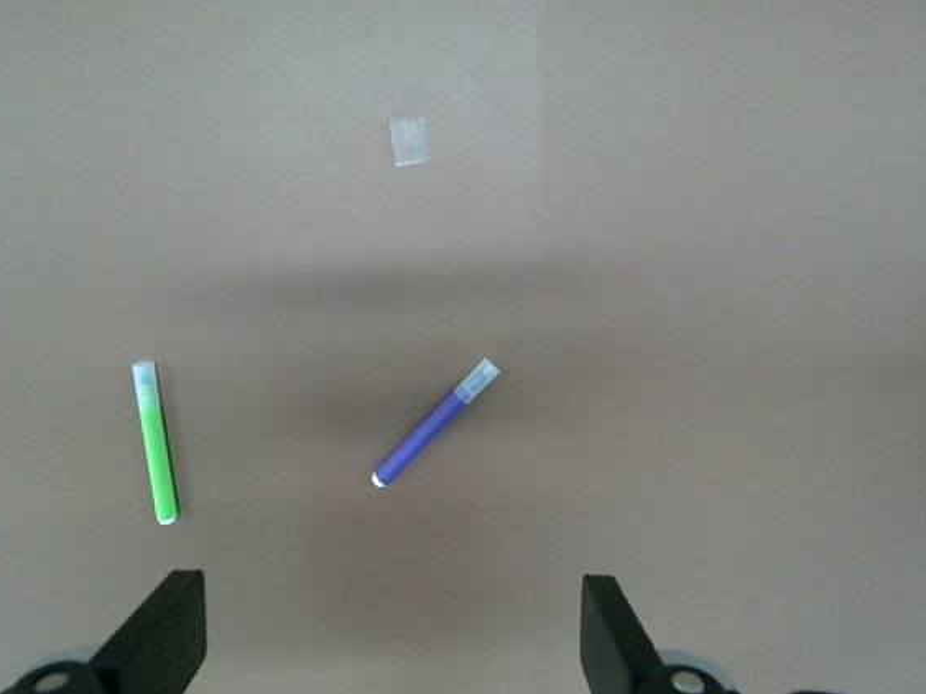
fingertip plane to the green pen near (155, 443) = 320 mm
the purple pen near (435, 425) range from camera = 488 mm
required lateral move for the green pen near (155, 443) = Left
the purple pen near (435, 425) offset from gripper (L/R) = 9 mm to the right
